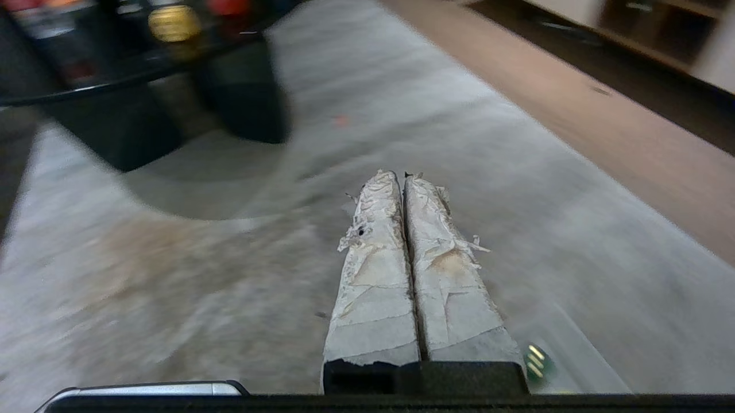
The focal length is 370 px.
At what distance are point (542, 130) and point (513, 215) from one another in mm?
354

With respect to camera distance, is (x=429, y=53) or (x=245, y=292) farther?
(x=429, y=53)

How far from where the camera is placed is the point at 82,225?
1047mm

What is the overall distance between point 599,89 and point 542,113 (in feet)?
0.786

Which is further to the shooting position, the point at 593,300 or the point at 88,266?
the point at 88,266

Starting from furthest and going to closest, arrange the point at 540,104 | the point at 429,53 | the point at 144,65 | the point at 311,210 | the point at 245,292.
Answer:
the point at 429,53, the point at 540,104, the point at 311,210, the point at 245,292, the point at 144,65

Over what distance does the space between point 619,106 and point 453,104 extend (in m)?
0.503

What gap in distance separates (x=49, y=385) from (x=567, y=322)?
3.389ft

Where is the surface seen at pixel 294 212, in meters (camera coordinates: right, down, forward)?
(-0.191, 0.008, 0.981)

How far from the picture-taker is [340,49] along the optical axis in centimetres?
156.9

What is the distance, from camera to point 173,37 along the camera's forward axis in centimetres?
71.8

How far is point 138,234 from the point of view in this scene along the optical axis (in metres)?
0.998

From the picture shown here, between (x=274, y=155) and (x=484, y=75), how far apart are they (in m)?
0.794

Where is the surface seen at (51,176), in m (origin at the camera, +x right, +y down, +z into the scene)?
(-1.038, -0.108, 1.210)

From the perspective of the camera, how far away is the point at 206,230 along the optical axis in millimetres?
975

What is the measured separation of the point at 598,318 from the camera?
70.9cm

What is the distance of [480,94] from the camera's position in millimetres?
1238

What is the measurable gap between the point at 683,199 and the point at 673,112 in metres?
0.369

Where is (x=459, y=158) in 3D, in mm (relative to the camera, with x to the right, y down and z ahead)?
(263, -144, 1046)

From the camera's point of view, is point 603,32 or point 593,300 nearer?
point 593,300

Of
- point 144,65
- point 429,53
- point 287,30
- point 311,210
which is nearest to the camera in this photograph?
point 144,65

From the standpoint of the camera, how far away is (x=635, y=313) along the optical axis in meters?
0.708

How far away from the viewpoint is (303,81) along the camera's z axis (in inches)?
56.04
